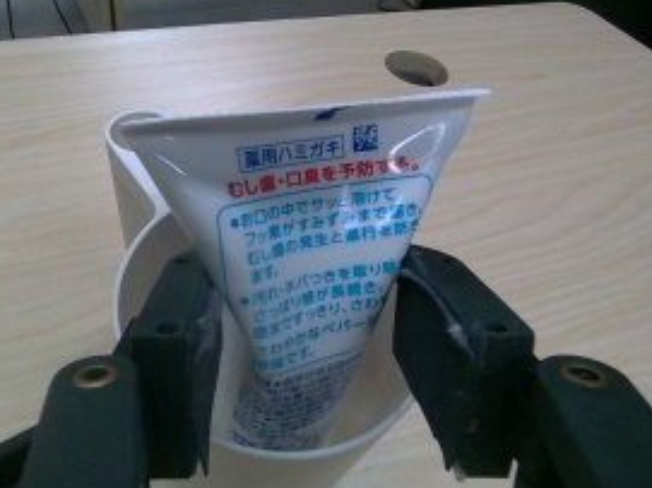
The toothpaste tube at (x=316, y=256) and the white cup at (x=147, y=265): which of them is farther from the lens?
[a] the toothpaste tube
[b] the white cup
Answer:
[b]
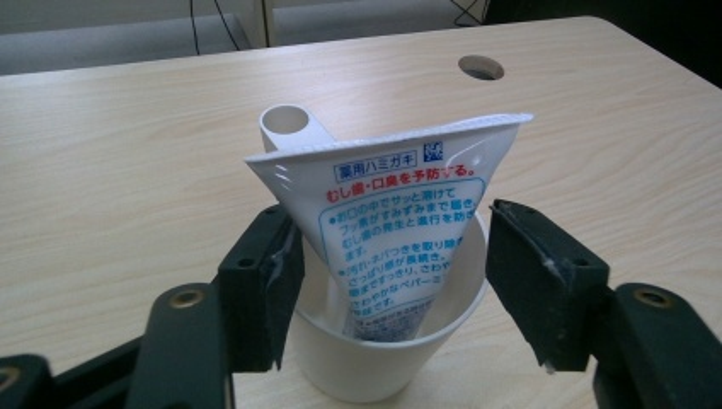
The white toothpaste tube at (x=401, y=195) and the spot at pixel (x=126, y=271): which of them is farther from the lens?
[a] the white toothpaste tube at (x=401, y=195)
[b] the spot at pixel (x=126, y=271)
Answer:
[b]
